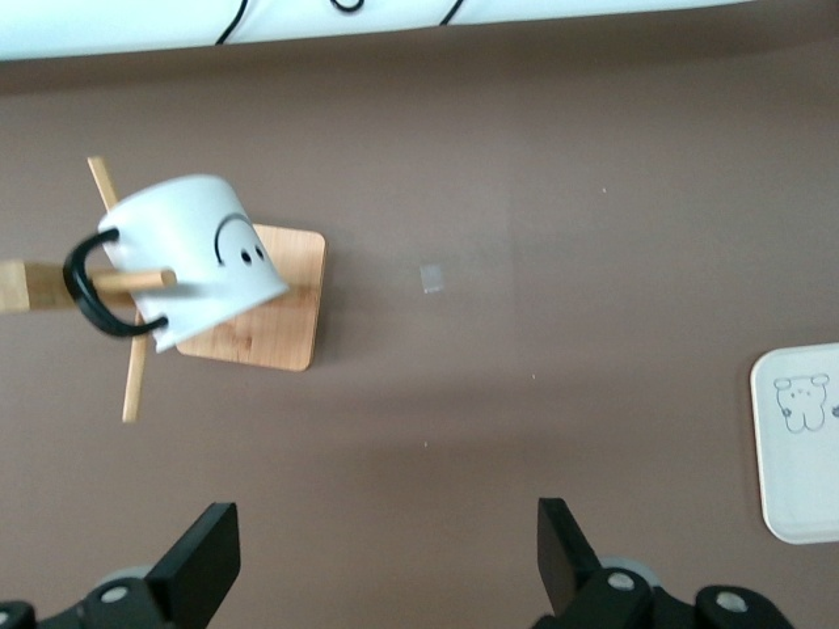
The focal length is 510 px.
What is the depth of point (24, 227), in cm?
59.8
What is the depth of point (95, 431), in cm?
60.2
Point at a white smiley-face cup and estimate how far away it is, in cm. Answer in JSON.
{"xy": [192, 250], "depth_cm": 30.5}
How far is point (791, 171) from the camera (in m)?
0.55
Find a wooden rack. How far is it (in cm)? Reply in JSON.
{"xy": [275, 329], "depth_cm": 57.5}
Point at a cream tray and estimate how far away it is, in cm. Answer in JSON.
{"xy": [764, 433], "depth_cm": 56.2}
